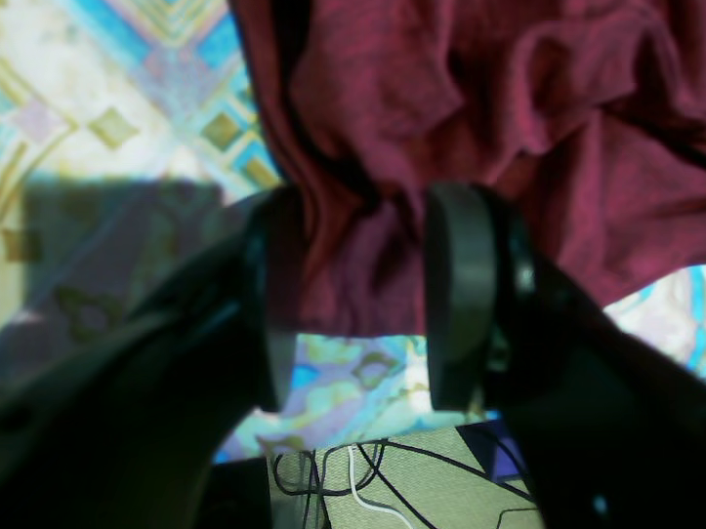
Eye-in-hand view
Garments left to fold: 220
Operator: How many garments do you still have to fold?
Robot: I still have 220 garments to fold.
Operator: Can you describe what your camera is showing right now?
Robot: A piece of crumpled dark red fabric lies on a colourful patterned cloth between my two dark gripper fingers, with cables on a pale floor below.
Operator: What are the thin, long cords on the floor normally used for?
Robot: Carrying power or data
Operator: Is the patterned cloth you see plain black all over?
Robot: No, it has a multicoloured pattern with blues, yellows and purples.
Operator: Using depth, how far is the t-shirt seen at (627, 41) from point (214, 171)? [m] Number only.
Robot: 0.105
